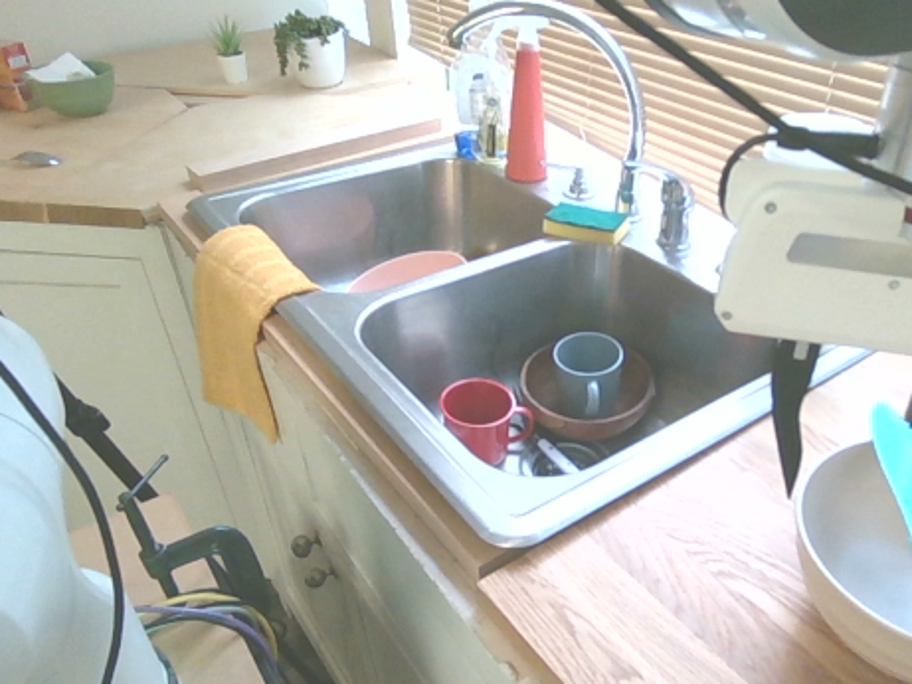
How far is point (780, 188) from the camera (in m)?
0.343
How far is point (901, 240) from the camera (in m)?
0.343
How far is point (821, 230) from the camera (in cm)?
34.9
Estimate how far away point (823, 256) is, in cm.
35.4
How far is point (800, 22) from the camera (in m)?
0.254
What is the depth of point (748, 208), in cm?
35.1
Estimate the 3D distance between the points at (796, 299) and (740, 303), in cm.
2.5
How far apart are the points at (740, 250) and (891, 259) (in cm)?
6.6
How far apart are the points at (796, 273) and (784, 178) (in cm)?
4.4
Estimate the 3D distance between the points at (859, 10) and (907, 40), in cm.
2.4
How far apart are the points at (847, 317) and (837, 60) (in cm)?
12.7
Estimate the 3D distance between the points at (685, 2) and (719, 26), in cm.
2.1
